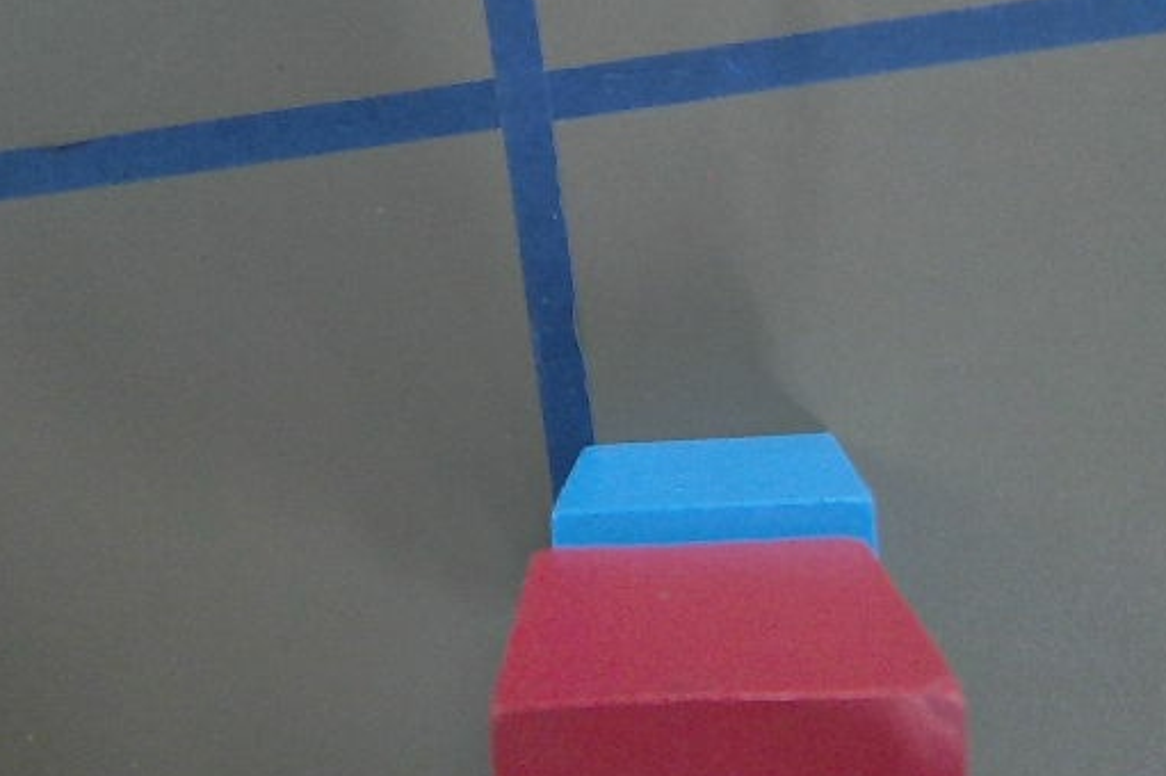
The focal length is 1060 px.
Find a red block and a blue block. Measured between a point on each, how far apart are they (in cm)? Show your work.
Red block: pixel (767, 672), depth ≈ 12.3 cm
Blue block: pixel (788, 485), depth ≈ 17.5 cm
Difference in the image plane ≈ 1.5 cm
Depth difference = 17.5 - 12.3 = 5.2 cm
Total distance = sqrt(difference in the image plane^2 + depth difference^2) = sqrt(1.5^2 + 5.2^2) = 5.4 cm
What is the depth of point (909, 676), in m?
0.120
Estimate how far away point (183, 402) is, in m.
0.220
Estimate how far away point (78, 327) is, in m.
0.220
